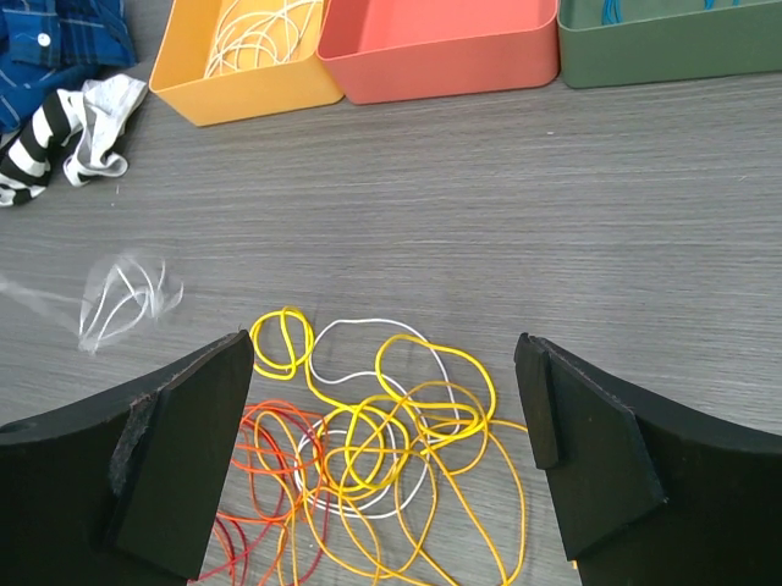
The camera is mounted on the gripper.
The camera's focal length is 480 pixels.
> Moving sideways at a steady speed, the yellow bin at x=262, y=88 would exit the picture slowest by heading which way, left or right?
right
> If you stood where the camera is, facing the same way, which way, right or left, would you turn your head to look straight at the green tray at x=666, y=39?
right
